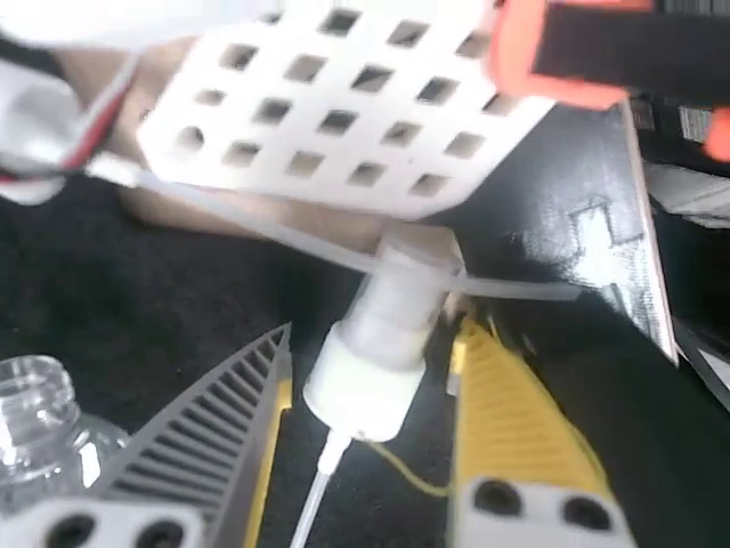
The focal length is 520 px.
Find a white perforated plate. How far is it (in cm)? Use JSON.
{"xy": [361, 105], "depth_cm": 9.3}
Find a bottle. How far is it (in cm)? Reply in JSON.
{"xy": [57, 448], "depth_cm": 11.7}
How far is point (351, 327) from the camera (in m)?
0.117
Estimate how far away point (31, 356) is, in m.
0.123
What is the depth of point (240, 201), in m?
0.120
